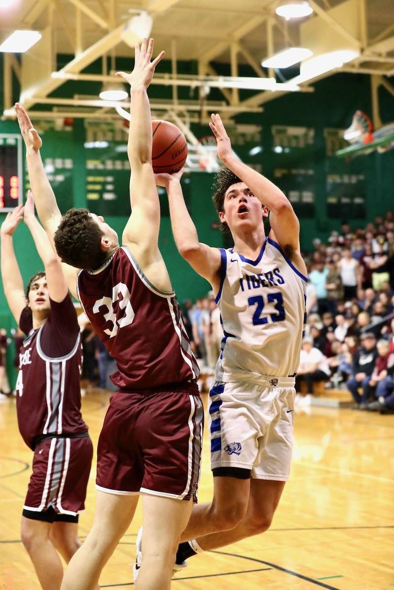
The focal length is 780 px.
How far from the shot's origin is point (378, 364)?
13078 millimetres

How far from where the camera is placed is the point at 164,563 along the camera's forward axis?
282 centimetres

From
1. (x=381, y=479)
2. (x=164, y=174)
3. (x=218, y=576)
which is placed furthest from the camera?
(x=381, y=479)

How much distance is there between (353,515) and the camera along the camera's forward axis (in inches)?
243

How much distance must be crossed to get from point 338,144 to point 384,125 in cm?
140

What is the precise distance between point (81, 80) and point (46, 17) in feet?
9.43

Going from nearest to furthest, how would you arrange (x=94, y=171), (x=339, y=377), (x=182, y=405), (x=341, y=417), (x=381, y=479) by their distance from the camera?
1. (x=182, y=405)
2. (x=381, y=479)
3. (x=341, y=417)
4. (x=339, y=377)
5. (x=94, y=171)

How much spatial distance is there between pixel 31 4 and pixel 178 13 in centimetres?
320

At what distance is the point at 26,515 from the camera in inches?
146

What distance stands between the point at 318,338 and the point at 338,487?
29.1 feet

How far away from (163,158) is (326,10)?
12.0 meters

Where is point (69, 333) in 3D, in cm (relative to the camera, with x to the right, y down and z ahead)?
(-63, 19, 388)

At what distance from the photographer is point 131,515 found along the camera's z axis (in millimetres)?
3082

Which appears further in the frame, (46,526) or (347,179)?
(347,179)

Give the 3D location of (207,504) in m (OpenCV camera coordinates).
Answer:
(0.05, 1.01, 3.77)

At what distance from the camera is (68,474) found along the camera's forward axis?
377 cm

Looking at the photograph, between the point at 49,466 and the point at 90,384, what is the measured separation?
16.8m

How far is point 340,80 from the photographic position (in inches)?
894

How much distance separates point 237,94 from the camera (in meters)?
19.7

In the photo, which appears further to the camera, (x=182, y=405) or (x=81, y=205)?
(x=81, y=205)

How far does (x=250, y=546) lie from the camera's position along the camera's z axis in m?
5.38

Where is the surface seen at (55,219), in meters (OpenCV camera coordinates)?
(-0.66, -0.35, 3.64)

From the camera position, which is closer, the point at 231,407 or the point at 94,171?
the point at 231,407
